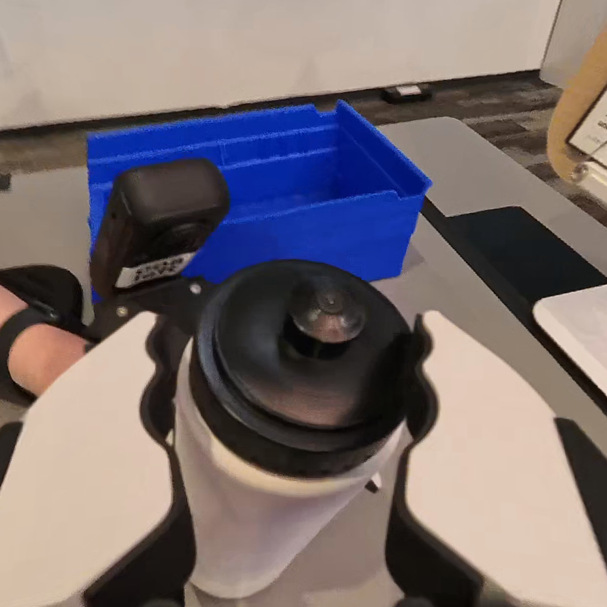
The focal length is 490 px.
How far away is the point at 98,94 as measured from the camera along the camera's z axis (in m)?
2.652

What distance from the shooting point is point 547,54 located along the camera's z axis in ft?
10.726

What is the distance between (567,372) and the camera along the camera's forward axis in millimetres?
401

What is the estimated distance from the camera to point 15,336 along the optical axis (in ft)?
1.025

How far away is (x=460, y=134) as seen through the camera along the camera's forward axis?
2.514ft

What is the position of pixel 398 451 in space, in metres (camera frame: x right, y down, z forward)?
(0.066, 0.106, 0.341)

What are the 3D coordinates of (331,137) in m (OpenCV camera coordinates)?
(0.031, -0.189, 0.593)

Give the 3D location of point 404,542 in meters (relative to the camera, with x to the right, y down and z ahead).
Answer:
(0.015, 0.035, 0.070)

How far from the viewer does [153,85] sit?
2709 mm

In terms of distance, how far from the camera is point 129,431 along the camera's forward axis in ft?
0.281

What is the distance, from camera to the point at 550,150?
0.404m

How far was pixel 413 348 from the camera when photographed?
0.397 ft
